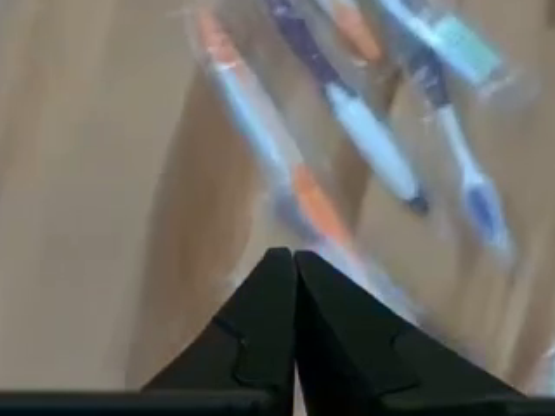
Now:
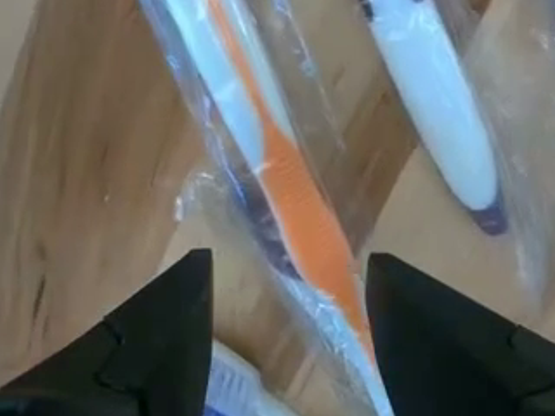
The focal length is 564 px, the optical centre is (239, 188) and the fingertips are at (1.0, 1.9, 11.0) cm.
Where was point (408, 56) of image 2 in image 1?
[355, 125]
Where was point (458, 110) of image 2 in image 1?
[385, 148]
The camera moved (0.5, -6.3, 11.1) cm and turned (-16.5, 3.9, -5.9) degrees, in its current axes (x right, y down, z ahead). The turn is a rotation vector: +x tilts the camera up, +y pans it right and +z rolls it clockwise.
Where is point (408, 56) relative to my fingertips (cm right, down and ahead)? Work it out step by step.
Same point in image 1: (355, 125)
Lens distortion: small
Without the rotation = (355, 125) rotated by (16.5, -3.9, 5.9) degrees = (337, -36)
Disparity in y = -36 - 56 = -92 px
Pixels from centre = -36 - 188 = -224 px
Depth = (focal length * move down - pixels from centre * move ahead) / disparity = (564 * (-6.3) - (-224) * 11.1) / (-92) = (-3553.2 - (-2486.4)) / (-92) = -1066.8 / (-92) = 11.6 cm
Right of the camera = (x - centre x) * depth / focal length = (408 - 239) * 11.6 / 564 = 3.5 cm
Down from the camera = (y - centre y) * depth / focal length = (56 - 188) * 11.6 / 564 = -2.7 cm
From the fingertips = (right, down, depth) - fingertips = (3.5, -2.7, 11.6) - (1.0, 1.9, 11.0) = (2.5, -4.6, 0.6) cm
Is that point where the fingertips would close? no
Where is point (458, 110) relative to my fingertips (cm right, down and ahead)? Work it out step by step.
Same point in image 1: (385, 148)
Lens distortion: small
Without the rotation = (385, 148) rotated by (16.5, -3.9, 5.9) degrees = (364, -7)
Disparity in y = -7 - 110 = -117 px
Pixels from centre = -7 - 188 = -195 px
Depth = (focal length * move down - pixels from centre * move ahead) / disparity = (564 * (-6.3) - (-195) * 11.1) / (-117) = (-3553.2 - (-2164.5)) / (-117) = -1388.7 / (-117) = 11.9 cm
Right of the camera = (x - centre x) * depth / focal length = (458 - 239) * 11.9 / 564 = 4.6 cm
Down from the camera = (y - centre y) * depth / focal length = (110 - 188) * 11.9 / 564 = -1.6 cm
From the fingertips = (right, down, depth) - fingertips = (4.6, -1.6, 11.9) - (1.0, 1.9, 11.0) = (3.6, -3.5, 0.9) cm
Is that point where the fingertips would close? no
